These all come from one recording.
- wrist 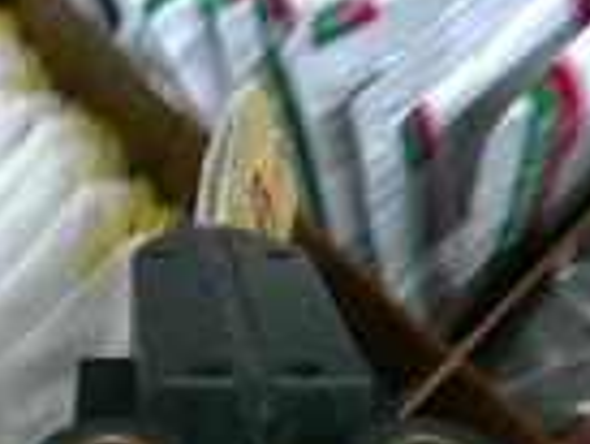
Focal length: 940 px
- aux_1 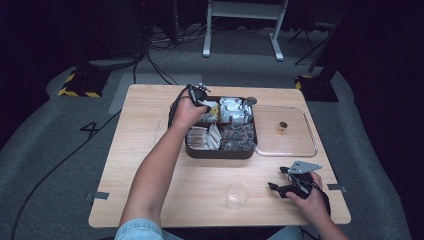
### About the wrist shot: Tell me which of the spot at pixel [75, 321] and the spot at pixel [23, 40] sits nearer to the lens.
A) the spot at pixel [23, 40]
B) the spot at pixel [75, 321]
B) the spot at pixel [75, 321]

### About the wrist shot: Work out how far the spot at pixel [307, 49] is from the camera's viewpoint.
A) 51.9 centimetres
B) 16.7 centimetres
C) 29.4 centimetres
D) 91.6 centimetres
B) 16.7 centimetres

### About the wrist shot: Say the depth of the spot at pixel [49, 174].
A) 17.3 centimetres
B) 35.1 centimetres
A) 17.3 centimetres

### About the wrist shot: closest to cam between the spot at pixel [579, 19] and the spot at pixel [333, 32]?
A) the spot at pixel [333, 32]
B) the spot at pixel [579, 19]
A) the spot at pixel [333, 32]

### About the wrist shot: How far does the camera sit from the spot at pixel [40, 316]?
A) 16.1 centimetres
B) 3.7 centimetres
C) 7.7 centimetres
A) 16.1 centimetres

